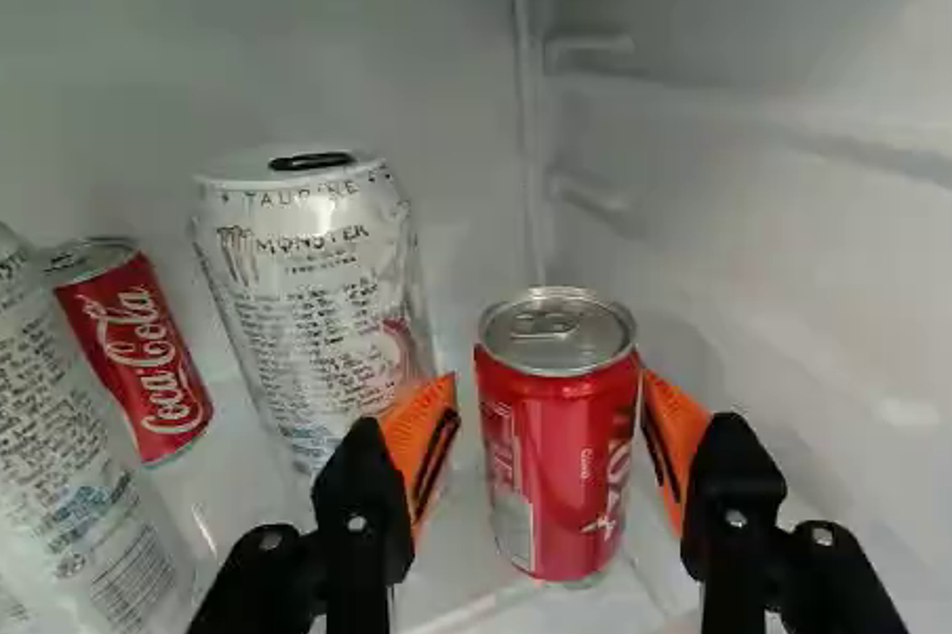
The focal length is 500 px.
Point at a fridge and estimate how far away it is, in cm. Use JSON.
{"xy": [811, 68], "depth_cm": 17.0}
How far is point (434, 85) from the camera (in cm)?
30.9
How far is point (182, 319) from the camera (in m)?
0.28
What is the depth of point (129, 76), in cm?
24.2
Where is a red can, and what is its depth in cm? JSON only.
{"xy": [559, 367], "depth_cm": 15.6}
